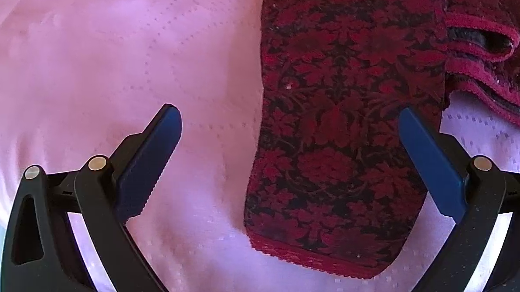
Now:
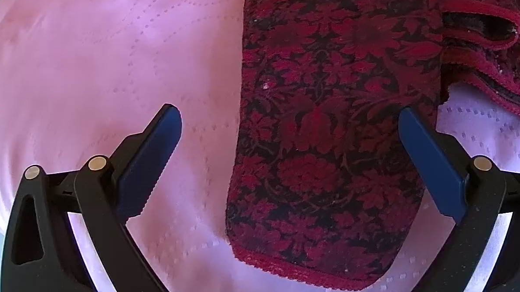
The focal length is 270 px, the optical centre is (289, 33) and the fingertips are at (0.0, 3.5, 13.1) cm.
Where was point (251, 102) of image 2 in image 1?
[274, 101]
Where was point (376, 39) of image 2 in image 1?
[389, 47]
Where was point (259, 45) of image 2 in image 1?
[281, 49]
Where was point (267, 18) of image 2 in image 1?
[288, 26]
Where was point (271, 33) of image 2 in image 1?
[293, 40]
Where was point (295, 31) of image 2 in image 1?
[316, 39]
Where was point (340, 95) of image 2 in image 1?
[357, 95]
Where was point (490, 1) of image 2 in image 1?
[489, 18]
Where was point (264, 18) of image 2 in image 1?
[286, 26]
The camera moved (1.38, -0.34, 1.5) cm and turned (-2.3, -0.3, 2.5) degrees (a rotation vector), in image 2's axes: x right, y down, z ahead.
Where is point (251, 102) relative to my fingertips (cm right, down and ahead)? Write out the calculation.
In image 1: (274, 101)
Lens distortion: small
With the camera's turn undone = (274, 101) rotated by (2.3, 0.3, -2.5) degrees = (278, 90)
Disparity in x = 278 − 251 = 27 px
Pixels from centre = 278 − 289 = -11 px
Depth = (focal length × move right − pixels from centre × move ahead) / disparity = (270 × 1.38 − (-11) × 1.5) / 27 = (372.6 − (-16.5)) / 27 = 389.1 / 27 = 14.4 cm
Right of the camera = (x − centre x) × depth / focal length = (251 − 289) × 14.4 / 270 = -2.0 cm
Down from the camera = (y − centre y) × depth / focal length = (102 − 33) × 14.4 / 270 = 3.7 cm
Offset = (right, down, depth) − fingertips = (-2.0, 3.7, 14.4) − (0.0, 3.5, 13.1) = (-2.0, 0.2, 1.3) cm
Is that point where the fingertips would close? maybe
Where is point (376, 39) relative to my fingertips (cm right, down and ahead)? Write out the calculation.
In image 1: (389, 47)
Lens distortion: too large to triangulate
Estimated depth ≈ 14.4 cm
Right of the camera ≈ 4.8 cm
Down from the camera ≈ 0.4 cm
Offset = (right, down, depth) − fingertips = (4.8, 0.4, 14.4) − (0.0, 3.5, 13.1) = (4.8, -3.1, 1.3) cm
Is that point where the fingertips would close? no
